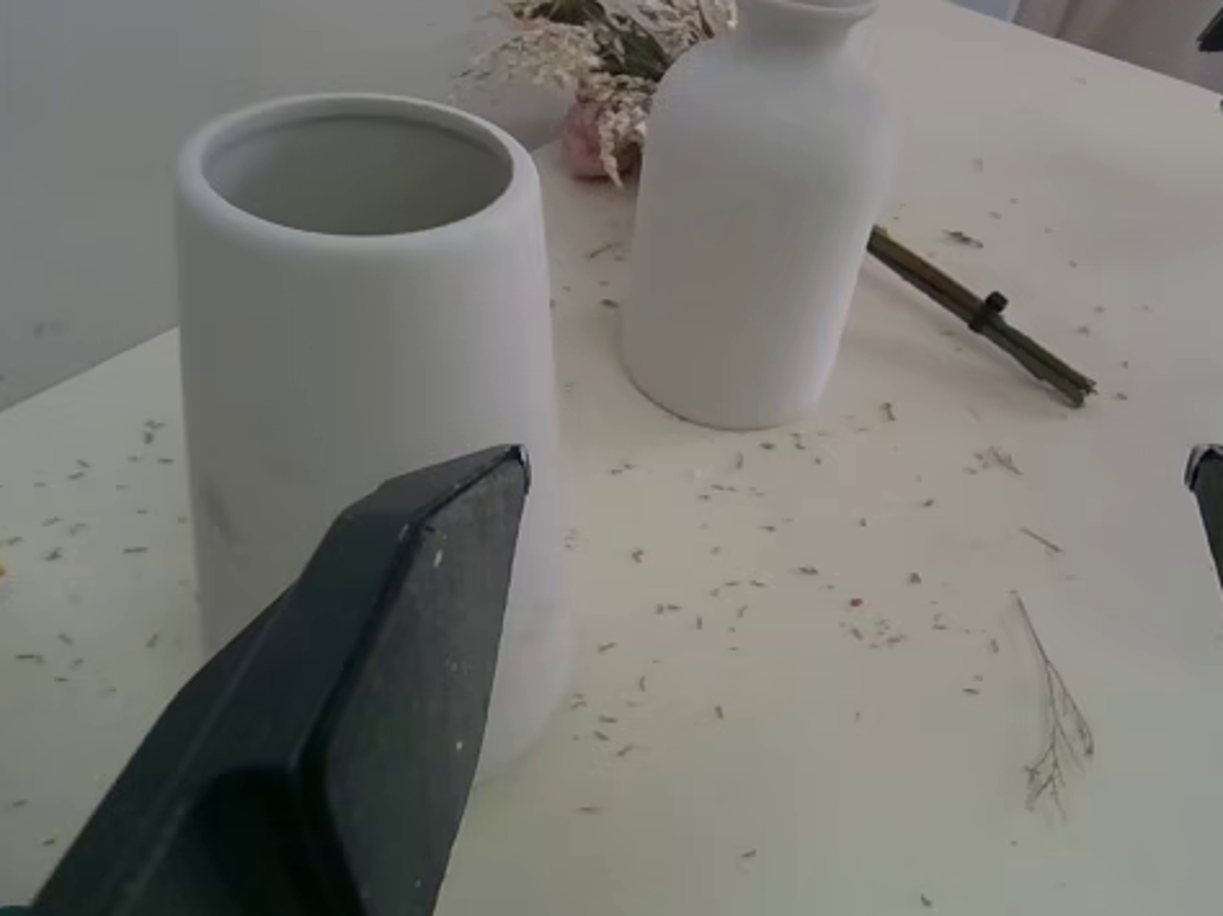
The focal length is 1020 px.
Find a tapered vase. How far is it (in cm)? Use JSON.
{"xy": [370, 380], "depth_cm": 17.2}
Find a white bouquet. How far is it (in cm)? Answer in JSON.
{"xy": [602, 16], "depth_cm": 43.2}
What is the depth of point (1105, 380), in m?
0.409
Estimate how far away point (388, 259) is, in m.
0.160
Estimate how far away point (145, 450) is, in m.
0.297
